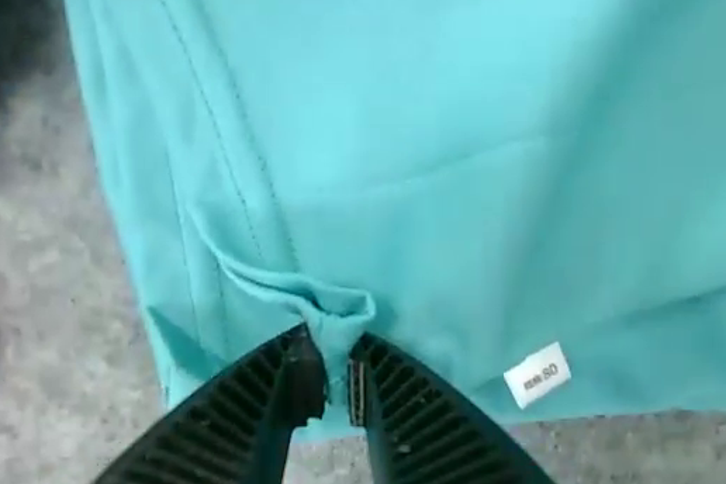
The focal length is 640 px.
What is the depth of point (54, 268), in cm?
16.0
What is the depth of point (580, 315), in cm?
14.4
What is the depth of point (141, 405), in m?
0.171
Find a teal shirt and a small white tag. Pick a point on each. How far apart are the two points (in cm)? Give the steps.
Teal shirt: pixel (479, 134), depth: about 13.3 cm
Small white tag: pixel (542, 373), depth: about 14.9 cm
Difference across the image: about 5.6 cm
Depth difference = 14.9 - 13.3 = 1.6 cm
Straight-line distance = sqrt(difference across the image^2 + depth difference^2) = sqrt(5.6^2 + 1.6^2) = 5.8 cm
